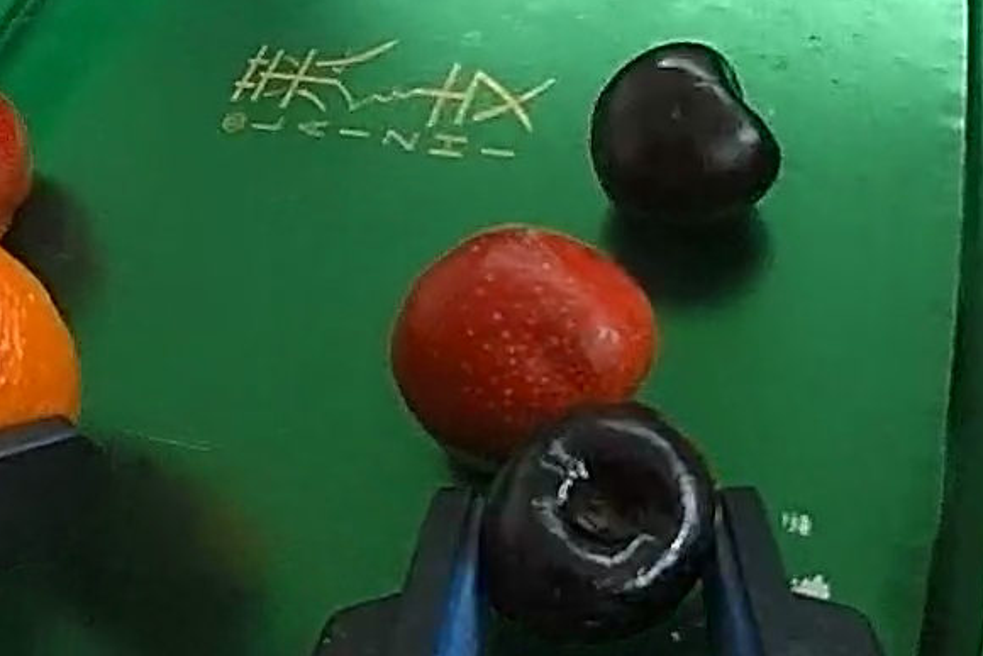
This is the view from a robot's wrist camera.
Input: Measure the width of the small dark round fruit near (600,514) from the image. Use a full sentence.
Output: Width-wise, the small dark round fruit near (600,514) comes in at 24 millimetres.
